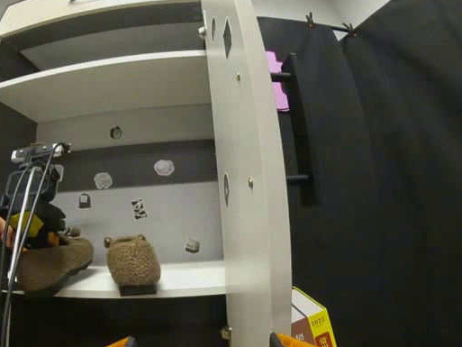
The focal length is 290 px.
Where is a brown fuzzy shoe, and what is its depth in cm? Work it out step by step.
Location: (134, 265)
Edge pixels: (108, 267), (159, 263)
Size in the image = √((159 - 108)² + (267 - 263)²) = 51 px
Actual size ≈ 7.4 cm
Distance from the camera = focal length × actual size / size in the image = 290 × 7.4 / 51 = 42.1 cm
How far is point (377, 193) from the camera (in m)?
0.821
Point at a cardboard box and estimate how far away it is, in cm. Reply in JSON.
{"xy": [310, 315], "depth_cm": 42.4}
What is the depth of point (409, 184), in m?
0.707
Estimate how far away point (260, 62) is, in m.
0.177
